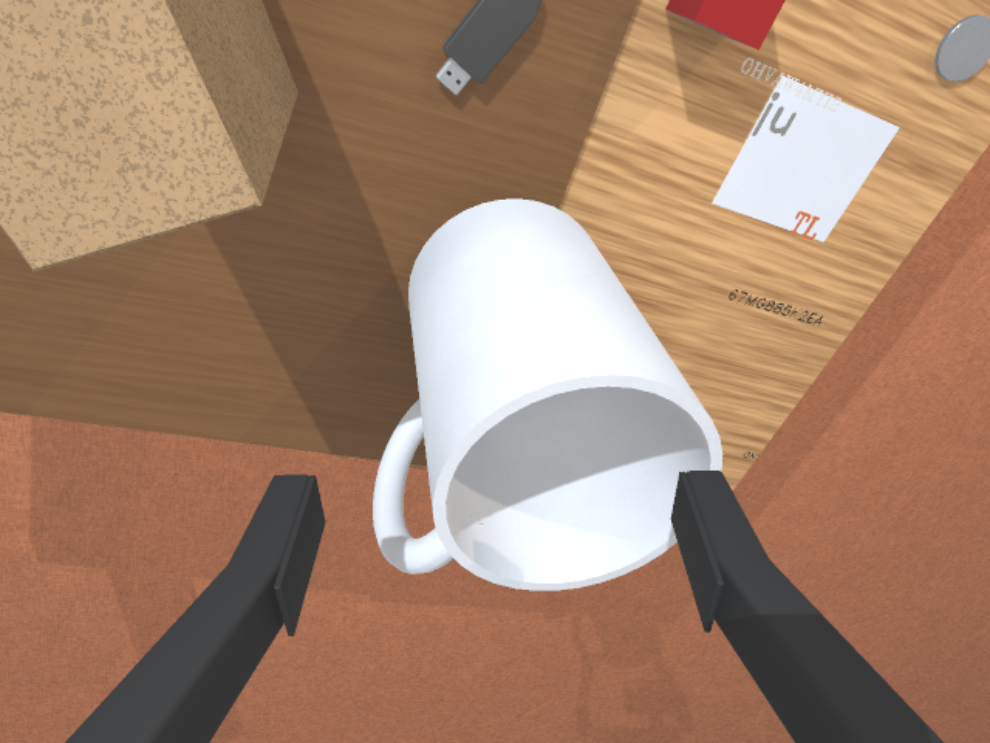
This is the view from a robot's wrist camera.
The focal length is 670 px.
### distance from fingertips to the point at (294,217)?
The point at (294,217) is 12.4 centimetres away.

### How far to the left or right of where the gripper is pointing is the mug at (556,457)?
1.9 centimetres to the right, roughly.

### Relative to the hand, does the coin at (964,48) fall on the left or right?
My answer: right.

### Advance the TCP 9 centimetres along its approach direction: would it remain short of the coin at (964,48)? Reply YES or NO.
YES.

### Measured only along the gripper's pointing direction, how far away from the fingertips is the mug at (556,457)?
6.4 centimetres forward.

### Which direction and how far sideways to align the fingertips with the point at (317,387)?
Approximately 6.7 centimetres to the left.

